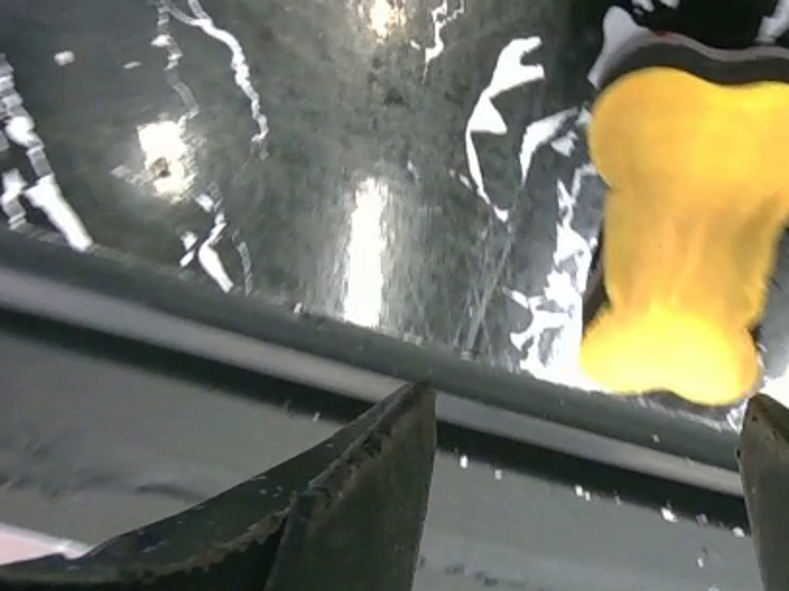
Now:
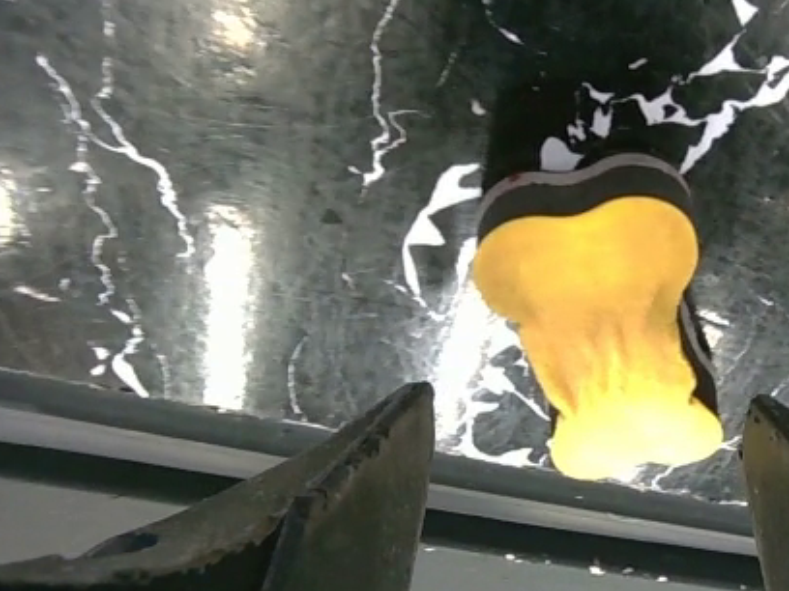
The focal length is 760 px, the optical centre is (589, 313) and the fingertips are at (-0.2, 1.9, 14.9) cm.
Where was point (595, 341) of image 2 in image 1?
[681, 236]
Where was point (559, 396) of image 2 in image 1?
[616, 284]
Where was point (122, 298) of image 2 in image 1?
[205, 182]
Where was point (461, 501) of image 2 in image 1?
[530, 427]
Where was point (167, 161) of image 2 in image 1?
[239, 34]
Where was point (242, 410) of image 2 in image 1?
[320, 310]
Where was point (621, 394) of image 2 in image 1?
[679, 306]
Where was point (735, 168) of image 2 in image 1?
out of view
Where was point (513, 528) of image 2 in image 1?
[582, 464]
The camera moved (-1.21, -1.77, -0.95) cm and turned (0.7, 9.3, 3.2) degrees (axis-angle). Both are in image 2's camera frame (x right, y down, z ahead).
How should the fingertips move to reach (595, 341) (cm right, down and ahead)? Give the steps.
Same point in image 1: (681, 236)
Lens distortion: small
Corrected for the turn = (681, 236) rotated by (-0.7, -9.3, -3.2) degrees = (553, 244)
Parallax in y = 244 − 341 = -97 px
Pixels from centre = 244 − 313 = -69 px
Depth = (focal length × move down − pixels from centre × move ahead) / parallax = (760 × (-1.77) − (-69) × (-0.95)) / (-97) = (-1345.2 − 65.55) / (-97) = -1410.75 / (-97) = 14.5 cm
Right of the camera = (x − centre x) × depth / focal length = (595 − 589) × 14.5 / 760 = 0.1 cm
Down from the camera = (y − centre y) × depth / focal length = (341 − 313) × 14.5 / 760 = 0.5 cm
Offset = (right, down, depth) − fingertips = (0.1, 0.5, 14.5) − (-0.2, 1.9, 14.9) = (0.3, -1.4, -0.4) cm
Between the fingers? maybe
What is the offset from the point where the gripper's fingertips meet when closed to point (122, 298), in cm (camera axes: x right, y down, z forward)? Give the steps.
Same point in image 1: (205, 182)
Lens distortion: small
Corrected for the turn = (205, 182) rotated by (-0.7, -9.3, -3.2) degrees = (28, 206)
Parallax in x = 28 − 122 = -94 px
Pixels from centre = 28 − 589 = -561 px
Depth = (focal length × move right − pixels from centre × move ahead) / parallax = (760 × (-1.21) − (-561) × (-0.95)) / (-94) = (-919.6 − 532.95) / (-94) = -1452.55 / (-94) = 15.5 cm
Right of the camera = (x − centre x) × depth / focal length = (122 − 589) × 15.5 / 760 = -9.5 cm
Down from the camera = (y − centre y) × depth / focal length = (298 − 313) × 15.5 / 760 = -0.3 cm
Offset = (right, down, depth) − fingertips = (-9.5, -0.3, 15.5) − (-0.2, 1.9, 14.9) = (-9.3, -2.2, 0.6) cm
Between the fingers? no
